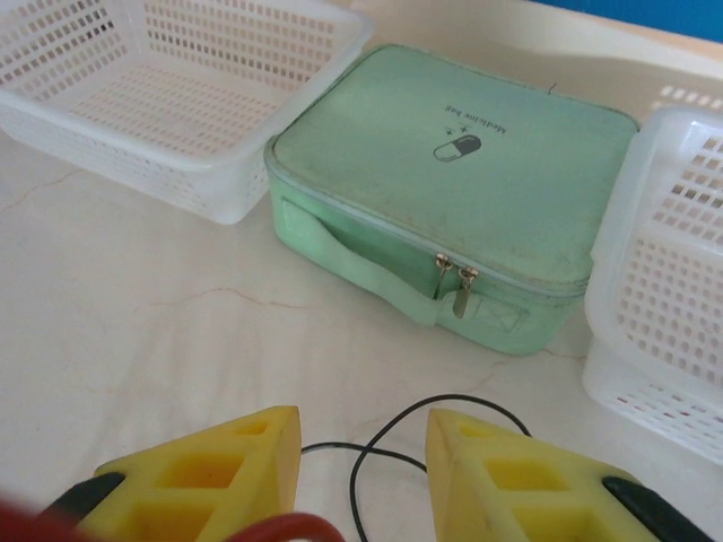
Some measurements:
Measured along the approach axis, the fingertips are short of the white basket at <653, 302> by 239 millimeters.
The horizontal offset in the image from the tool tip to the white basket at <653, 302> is 233 millimeters right.
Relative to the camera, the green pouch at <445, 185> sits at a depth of 311 millimeters.
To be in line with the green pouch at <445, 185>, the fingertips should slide 57 millimeters right.
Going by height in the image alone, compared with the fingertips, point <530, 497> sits lower.
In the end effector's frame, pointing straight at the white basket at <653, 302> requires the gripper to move down.
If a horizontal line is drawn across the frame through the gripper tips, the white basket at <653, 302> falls above it.
